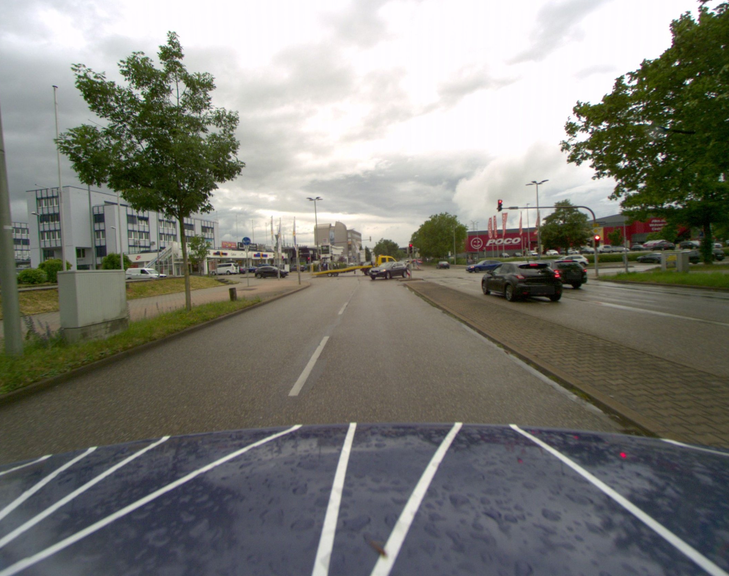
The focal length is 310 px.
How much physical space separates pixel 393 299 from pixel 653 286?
13.7 m

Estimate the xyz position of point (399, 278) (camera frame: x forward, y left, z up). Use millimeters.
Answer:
(30431, -3345, 1025)

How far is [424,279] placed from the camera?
26383mm

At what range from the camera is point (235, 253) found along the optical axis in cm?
6126

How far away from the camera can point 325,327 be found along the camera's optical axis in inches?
325

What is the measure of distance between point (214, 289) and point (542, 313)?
60.1ft

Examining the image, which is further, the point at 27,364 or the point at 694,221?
the point at 694,221

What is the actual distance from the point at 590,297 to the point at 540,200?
2808 centimetres

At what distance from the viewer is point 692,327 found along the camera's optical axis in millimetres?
7395

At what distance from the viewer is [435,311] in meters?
10.5

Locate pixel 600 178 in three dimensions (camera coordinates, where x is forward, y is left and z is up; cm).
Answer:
(1435, -1073, 505)

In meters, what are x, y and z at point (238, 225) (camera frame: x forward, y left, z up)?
(63.06, 26.31, 12.90)

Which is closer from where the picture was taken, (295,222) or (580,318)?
(580,318)

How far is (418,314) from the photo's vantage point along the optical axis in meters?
9.93

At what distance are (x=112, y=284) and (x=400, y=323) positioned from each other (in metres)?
6.66

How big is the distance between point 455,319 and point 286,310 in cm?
591

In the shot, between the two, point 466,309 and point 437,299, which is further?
point 437,299

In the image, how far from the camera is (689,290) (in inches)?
577

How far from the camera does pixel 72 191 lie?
5245cm

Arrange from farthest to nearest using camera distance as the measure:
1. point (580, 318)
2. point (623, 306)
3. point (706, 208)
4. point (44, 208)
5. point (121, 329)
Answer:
point (44, 208), point (706, 208), point (623, 306), point (580, 318), point (121, 329)

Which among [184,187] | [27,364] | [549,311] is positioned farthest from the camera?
[549,311]

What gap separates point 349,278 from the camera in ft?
105

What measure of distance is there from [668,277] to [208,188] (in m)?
22.6
